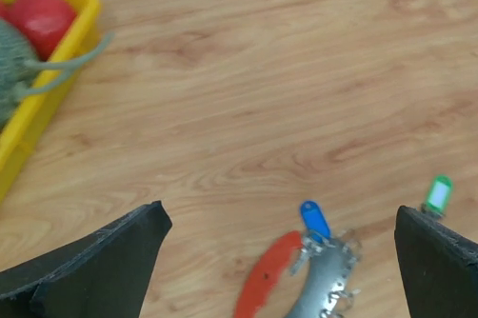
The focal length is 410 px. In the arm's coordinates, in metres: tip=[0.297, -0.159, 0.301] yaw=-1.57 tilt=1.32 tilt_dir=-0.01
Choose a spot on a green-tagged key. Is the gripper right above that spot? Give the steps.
Green-tagged key: at (439, 194)
Where the gripper would land: (255, 301)
Gap right in the picture ≈ 0.205 m
Gap up in the picture ≈ 0.119 m
Picture right, in the arm's axes = (cos(yaw), sin(yaw)) = (cos(-1.57), sin(-1.57)) = (0.001, -1.000)
Picture up, in the arm's axes = (-sin(yaw), cos(yaw)) = (1.000, 0.001)
Move = gap right · picture right + gap up · picture up = 0.205 · (0.001, -1.000) + 0.119 · (1.000, 0.001) = (0.119, -0.205) m
Target = tip + move = (0.297, -0.159) + (0.119, -0.205) = (0.416, -0.364) m
Distance to move = √(0.119² + (-0.205)²) = 0.237 m
Lined up (within 0.02 m)? 0.237 ≥ 0.02, so no
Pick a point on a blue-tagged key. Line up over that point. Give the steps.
Blue-tagged key: at (318, 231)
Where the gripper would land: (255, 301)
Gap right in the picture ≈ 0.065 m
Gap up in the picture ≈ 0.072 m
Picture right, in the arm's axes = (cos(yaw), sin(yaw)) = (cos(-1.57), sin(-1.57)) = (0.001, -1.000)
Picture up, in the arm's axes = (-sin(yaw), cos(yaw)) = (1.000, 0.001)
Move = gap right · picture right + gap up · picture up = 0.065 · (0.001, -1.000) + 0.072 · (1.000, 0.001) = (0.072, -0.065) m
Target = tip + move = (0.297, -0.159) + (0.072, -0.065) = (0.369, -0.224) m
Distance to move = √(0.072² + (-0.065)²) = 0.097 m
Already lined up (within 0.02 m)? 0.097 ≥ 0.02, so no
